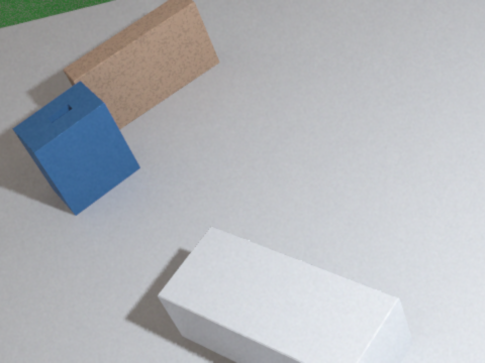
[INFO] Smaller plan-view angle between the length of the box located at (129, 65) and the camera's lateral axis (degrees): 33
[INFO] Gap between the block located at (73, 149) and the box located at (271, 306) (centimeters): 15.1
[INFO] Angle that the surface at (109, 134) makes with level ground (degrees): 90
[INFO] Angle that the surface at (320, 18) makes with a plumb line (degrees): 90
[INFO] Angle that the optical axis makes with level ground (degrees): 45
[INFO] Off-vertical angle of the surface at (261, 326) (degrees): 90
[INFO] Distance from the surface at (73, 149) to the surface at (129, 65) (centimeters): 10.5
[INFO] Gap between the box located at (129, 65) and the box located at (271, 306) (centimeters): 21.0
